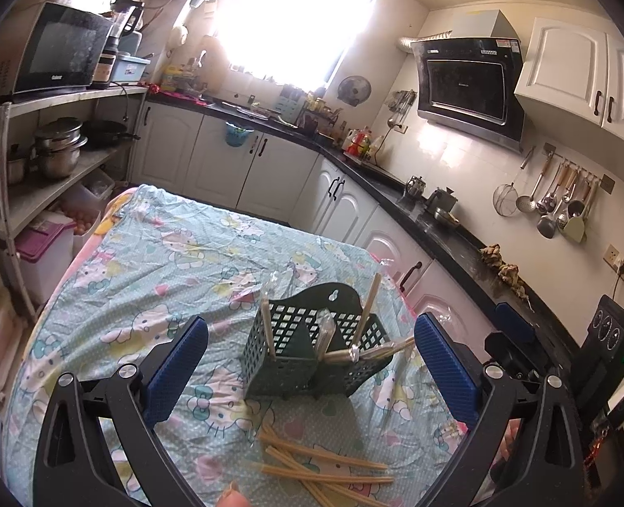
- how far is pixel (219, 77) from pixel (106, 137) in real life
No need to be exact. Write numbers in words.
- One thousand seventy millimetres
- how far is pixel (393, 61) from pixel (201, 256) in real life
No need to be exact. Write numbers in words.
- Two thousand four hundred seventy-three millimetres
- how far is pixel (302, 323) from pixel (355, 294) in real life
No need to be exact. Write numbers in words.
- Seventy-eight millimetres
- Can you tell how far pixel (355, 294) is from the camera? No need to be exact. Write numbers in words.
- Three hundred twenty-seven millimetres
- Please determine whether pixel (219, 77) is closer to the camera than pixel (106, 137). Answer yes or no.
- No
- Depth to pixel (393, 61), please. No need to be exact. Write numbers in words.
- One thousand eight hundred sixteen millimetres
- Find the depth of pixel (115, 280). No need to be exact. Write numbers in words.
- Three hundred twenty-one millimetres
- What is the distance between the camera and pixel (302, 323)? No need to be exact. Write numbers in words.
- Three hundred nineteen millimetres
